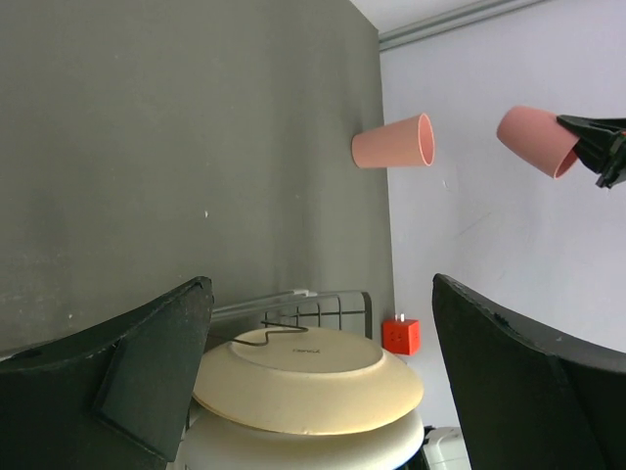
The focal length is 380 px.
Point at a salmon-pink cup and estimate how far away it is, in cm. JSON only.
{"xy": [403, 142], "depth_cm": 62.3}
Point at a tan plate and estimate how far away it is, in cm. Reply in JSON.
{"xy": [320, 381], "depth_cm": 27.0}
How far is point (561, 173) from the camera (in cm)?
51.9
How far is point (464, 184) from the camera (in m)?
0.77
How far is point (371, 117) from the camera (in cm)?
77.1
